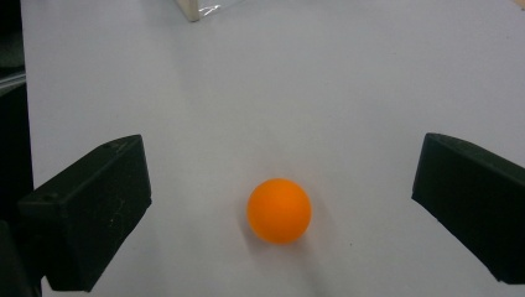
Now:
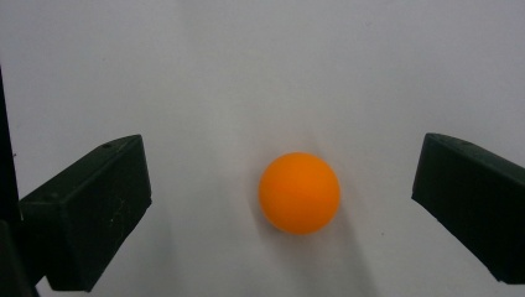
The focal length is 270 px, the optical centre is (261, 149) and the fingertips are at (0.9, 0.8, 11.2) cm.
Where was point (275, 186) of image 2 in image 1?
[260, 203]
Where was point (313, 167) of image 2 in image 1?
[290, 187]
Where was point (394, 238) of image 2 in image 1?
[362, 247]
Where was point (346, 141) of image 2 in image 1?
[316, 171]
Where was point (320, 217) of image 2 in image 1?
[296, 227]
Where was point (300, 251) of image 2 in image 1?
[281, 262]
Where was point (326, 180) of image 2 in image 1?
[301, 199]
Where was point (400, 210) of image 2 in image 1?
[365, 225]
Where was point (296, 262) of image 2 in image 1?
[279, 273]
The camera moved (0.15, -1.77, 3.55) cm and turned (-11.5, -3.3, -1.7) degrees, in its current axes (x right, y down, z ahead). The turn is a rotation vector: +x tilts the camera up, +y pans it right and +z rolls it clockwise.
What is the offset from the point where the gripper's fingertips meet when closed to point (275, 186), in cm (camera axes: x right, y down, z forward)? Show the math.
Same point in image 1: (260, 203)
Lens distortion: small
Without the rotation = (260, 203) rotated by (11.5, 3.3, 1.7) degrees = (275, 148)
Disparity in y = 148 - 186 = -38 px
Pixels from centre = 148 - 149 = -1 px
Depth = (focal length · move down - pixels from centre · move ahead) / disparity = (270 · (-1.77) - (-1) · 3.55) / (-38) = (-477.9 - (-3.55)) / (-38) = -474.35 / (-38) = 12.5 cm
Right of the camera = (x - centre x) · depth / focal length = (275 - 261) · 12.5 / 270 = 0.6 cm
Down from the camera = (y - centre y) · depth / focal length = (186 - 149) · 12.5 / 270 = 1.7 cm
Offset = (right, down, depth) - fingertips = (0.6, 1.7, 12.5) - (0.9, 0.8, 11.2) = (-0.3, 0.9, 1.3) cm
Between the fingers? maybe
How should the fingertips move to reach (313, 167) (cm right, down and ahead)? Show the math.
Same point in image 1: (290, 187)
Lens distortion: small
Without the rotation = (290, 187) rotated by (11.5, 3.3, 1.7) degrees = (305, 134)
Disparity in y = 134 - 167 = -33 px
Pixels from centre = 134 - 149 = -15 px
Depth = (focal length · move down - pixels from centre · move ahead) / disparity = (270 · (-1.77) - (-15) · 3.55) / (-33) = (-477.9 - (-53.25)) / (-33) = -424.65 / (-33) = 12.9 cm
Right of the camera = (x - centre x) · depth / focal length = (313 - 261) · 12.9 / 270 = 2.5 cm
Down from the camera = (y - centre y) · depth / focal length = (167 - 149) · 12.9 / 270 = 0.9 cm
Offset = (right, down, depth) - fingertips = (2.5, 0.9, 12.9) - (0.9, 0.8, 11.2) = (1.6, 0.1, 1.7) cm
Between the fingers? no
